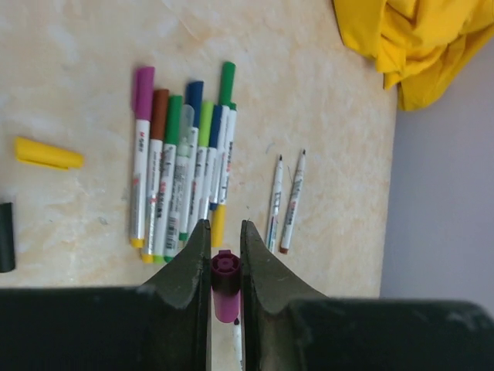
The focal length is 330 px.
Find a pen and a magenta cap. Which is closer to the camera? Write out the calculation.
Pen: pixel (296, 192), depth ≈ 42.5 cm
Magenta cap: pixel (143, 84), depth ≈ 25.3 cm
Depths: 25.3 < 42.5
Answer: magenta cap
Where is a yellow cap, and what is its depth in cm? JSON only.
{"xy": [37, 154], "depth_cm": 20.4}
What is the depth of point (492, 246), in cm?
62.4
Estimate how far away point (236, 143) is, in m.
0.35
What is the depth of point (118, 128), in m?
0.25
